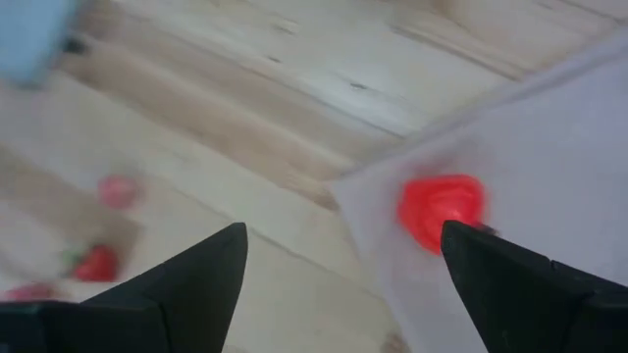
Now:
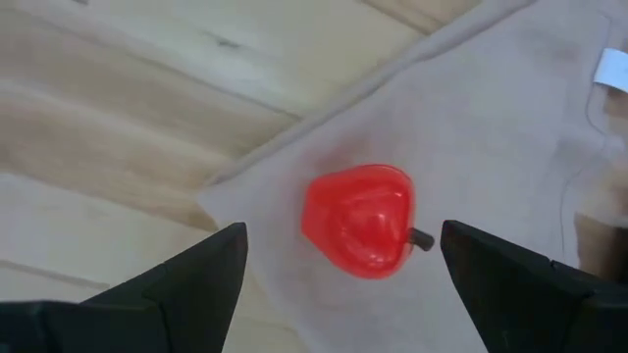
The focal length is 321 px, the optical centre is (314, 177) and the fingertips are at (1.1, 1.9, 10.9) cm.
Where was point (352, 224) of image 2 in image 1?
[433, 215]
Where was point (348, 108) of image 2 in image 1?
[443, 133]
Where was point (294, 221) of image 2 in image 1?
[394, 210]
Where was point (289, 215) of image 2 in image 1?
[389, 208]
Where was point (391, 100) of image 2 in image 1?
[479, 129]
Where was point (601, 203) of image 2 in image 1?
out of view
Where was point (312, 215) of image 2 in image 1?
[406, 207]
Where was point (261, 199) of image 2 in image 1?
[370, 192]
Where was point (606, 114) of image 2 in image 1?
out of view
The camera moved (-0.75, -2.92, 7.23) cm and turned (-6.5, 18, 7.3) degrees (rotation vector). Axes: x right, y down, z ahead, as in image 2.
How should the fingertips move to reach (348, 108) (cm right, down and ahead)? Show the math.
Match in image 1: (443, 133)
Lens distortion: small
Without the rotation = (443, 133) rotated by (6.5, -18, -7.3) degrees = (329, 90)
Shift in x = 329 - 348 = -19 px
Pixels from centre = 329 - 314 = 15 px
Depth = (focal length * move right - pixels from centre * move ahead) / shift = (321 * (-0.75) - 15 * 7.23) / (-19) = (-240.75 - 108.45) / (-19) = -349.2 / (-19) = 18.4 cm
Right of the camera = (x - centre x) * depth / focal length = (348 - 314) * 18.4 / 321 = 1.9 cm
Down from the camera = (y - centre y) * depth / focal length = (108 - 177) * 18.4 / 321 = -4.0 cm
From the fingertips = (right, down, depth) - fingertips = (1.9, -4.0, 18.4) - (1.1, 1.9, 10.9) = (0.8, -5.9, 7.5) cm
Between the fingers? no
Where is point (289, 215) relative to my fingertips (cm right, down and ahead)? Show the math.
Match in image 1: (389, 208)
Lens distortion: small
Without the rotation = (389, 208) rotated by (6.5, -18, -7.3) degrees = (288, 168)
Shift in y = 168 - 215 = -47 px
Pixels from centre = 168 - 177 = -9 px
Depth = (focal length * move down - pixels from centre * move ahead) / shift = (321 * (-2.92) - (-9) * 7.23) / (-47) = (-937.32 - (-65.07)) / (-47) = -872.25 / (-47) = 18.6 cm
Right of the camera = (x - centre x) * depth / focal length = (289 - 314) * 18.6 / 321 = -1.4 cm
Down from the camera = (y - centre y) * depth / focal length = (215 - 177) * 18.6 / 321 = 2.2 cm
From the fingertips = (right, down, depth) - fingertips = (-1.4, 2.2, 18.6) - (1.1, 1.9, 10.9) = (-2.5, 0.3, 7.7) cm
Between the fingers? no
